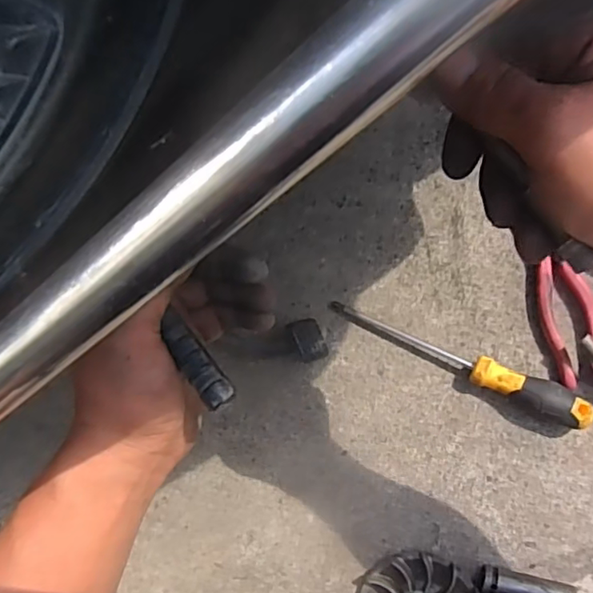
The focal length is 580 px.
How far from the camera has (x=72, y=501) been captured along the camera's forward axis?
0.858 ft

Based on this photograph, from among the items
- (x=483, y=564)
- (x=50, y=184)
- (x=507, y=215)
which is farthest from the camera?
(x=483, y=564)

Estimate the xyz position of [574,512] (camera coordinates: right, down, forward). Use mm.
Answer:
(245, 189, 482)

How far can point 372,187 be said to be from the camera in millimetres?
567

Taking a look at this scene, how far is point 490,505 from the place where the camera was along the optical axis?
496 millimetres

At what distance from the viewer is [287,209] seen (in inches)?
22.44

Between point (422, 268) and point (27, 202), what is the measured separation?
450 millimetres

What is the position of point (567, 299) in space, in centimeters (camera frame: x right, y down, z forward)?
(24.1, 0.4, 51.7)

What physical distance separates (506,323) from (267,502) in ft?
0.91

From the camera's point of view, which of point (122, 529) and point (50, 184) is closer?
point (50, 184)

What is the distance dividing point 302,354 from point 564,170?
1.037 ft

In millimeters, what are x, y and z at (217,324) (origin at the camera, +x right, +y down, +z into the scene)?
(-46, 17, 345)

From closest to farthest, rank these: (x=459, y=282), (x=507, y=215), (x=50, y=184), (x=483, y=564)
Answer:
(x=50, y=184) < (x=507, y=215) < (x=483, y=564) < (x=459, y=282)

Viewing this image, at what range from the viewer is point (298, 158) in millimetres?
121

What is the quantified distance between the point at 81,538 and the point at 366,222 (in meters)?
0.39

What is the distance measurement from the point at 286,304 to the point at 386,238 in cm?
11.3

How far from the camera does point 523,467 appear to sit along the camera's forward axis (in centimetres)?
49.7

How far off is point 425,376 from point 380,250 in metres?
0.13

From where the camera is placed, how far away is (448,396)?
522 millimetres

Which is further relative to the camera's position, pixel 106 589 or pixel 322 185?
pixel 322 185

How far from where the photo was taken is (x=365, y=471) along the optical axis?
1.712ft

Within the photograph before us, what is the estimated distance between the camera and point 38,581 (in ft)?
0.83

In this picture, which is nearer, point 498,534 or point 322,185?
point 498,534
